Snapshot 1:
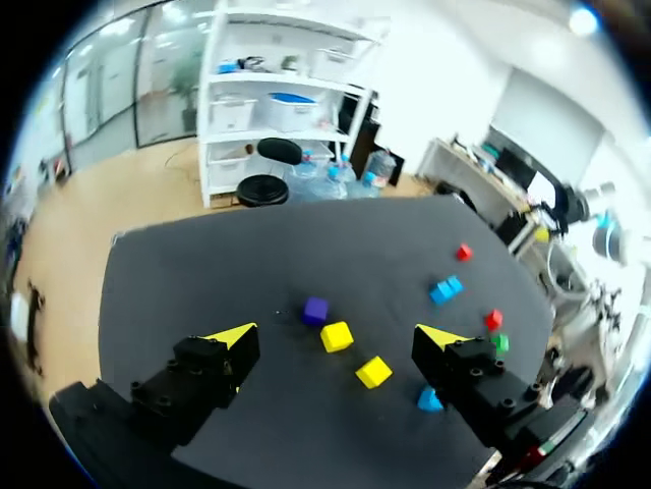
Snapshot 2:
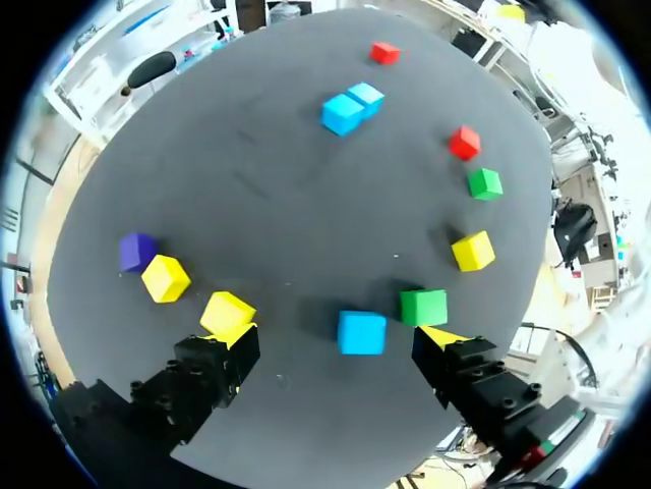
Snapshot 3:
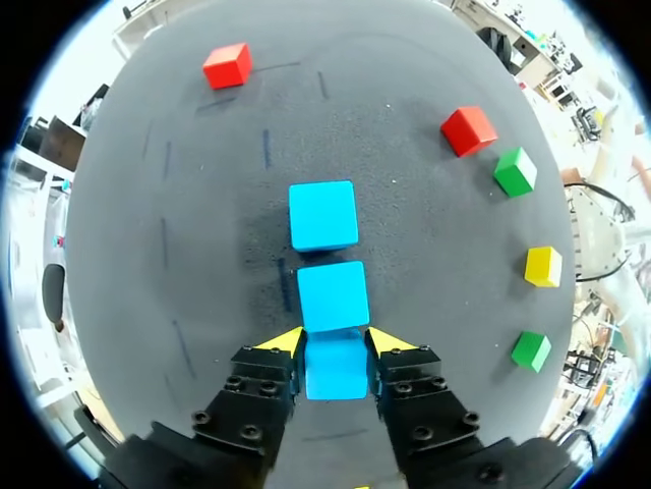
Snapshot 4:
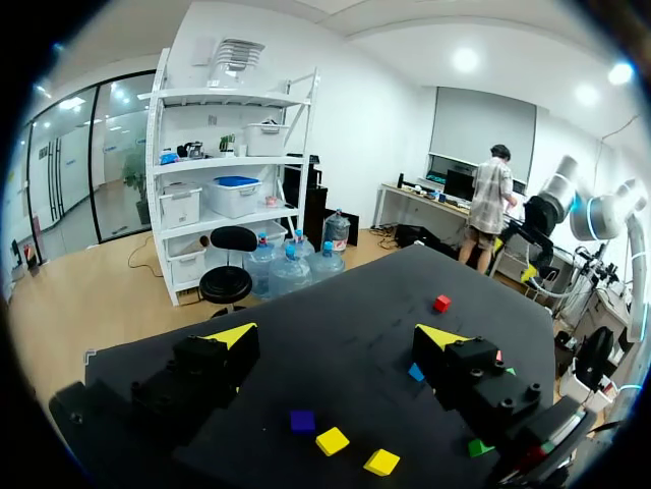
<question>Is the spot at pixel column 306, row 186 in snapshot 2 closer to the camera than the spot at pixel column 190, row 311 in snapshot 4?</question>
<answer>Yes.</answer>
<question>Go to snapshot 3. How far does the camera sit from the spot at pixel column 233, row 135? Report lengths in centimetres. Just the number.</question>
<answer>12.4</answer>
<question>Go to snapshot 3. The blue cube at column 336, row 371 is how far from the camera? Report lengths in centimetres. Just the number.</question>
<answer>8.6</answer>
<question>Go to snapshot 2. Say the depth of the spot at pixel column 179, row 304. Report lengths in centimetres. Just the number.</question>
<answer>15.6</answer>
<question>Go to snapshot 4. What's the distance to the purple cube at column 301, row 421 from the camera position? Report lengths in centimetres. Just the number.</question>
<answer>20.2</answer>
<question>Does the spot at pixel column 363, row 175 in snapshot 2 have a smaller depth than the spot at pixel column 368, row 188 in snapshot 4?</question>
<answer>Yes.</answer>
